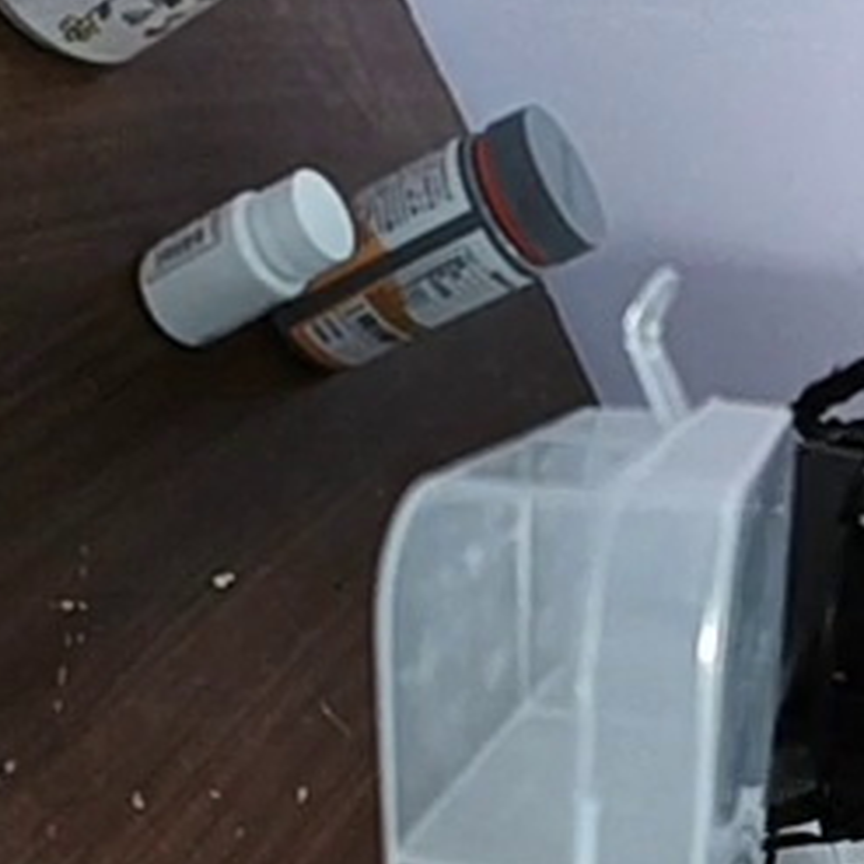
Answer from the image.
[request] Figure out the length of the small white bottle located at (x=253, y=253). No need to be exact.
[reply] 0.06 metres.
